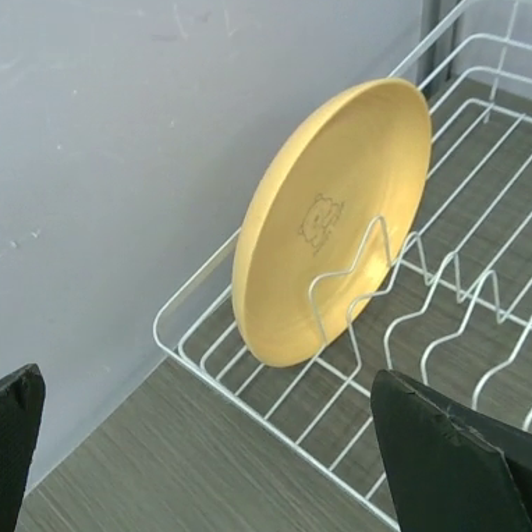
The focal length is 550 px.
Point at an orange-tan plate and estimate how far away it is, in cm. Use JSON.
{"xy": [353, 166], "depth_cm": 36.0}
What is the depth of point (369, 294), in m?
0.427
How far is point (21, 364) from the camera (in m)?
0.393
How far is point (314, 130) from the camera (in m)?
0.278
